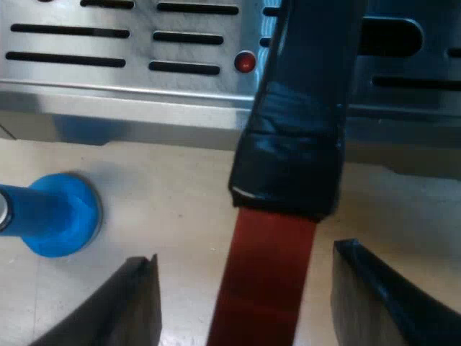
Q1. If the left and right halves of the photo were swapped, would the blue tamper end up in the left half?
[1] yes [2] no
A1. 2

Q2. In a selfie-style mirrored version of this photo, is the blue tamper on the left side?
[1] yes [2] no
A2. 2

